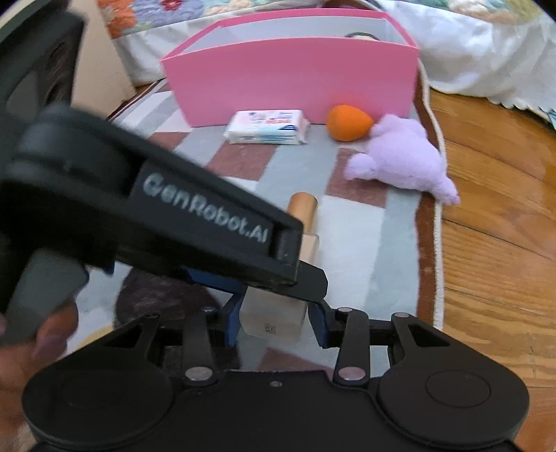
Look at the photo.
So is the surface at (470, 143) further from the camera than 60 centimetres, would you say?
Answer:
Nope.
20 centimetres: is the surface at (214, 160) farther than that from the camera?
Answer:
Yep.
Camera-wise, the surface at (266, 345) or the surface at (451, 149), which is closer? Reply in plain English.
Answer:
The surface at (266, 345), it seems.
Please report the distance between the lens and the surface at (268, 77). Give it in centimeters. Reply in plain English.
Answer:
It's 23.4 centimetres away.
